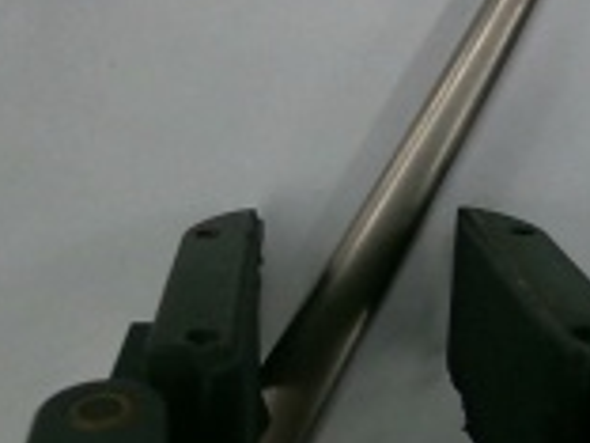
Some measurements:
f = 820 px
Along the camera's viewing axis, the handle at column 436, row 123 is 10.9 cm out.
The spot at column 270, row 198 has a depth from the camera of 11.1 cm.
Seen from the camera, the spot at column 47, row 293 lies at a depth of 11.3 cm.
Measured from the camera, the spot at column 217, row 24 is 10.8 cm away.
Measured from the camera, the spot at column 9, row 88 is 10.9 cm away.
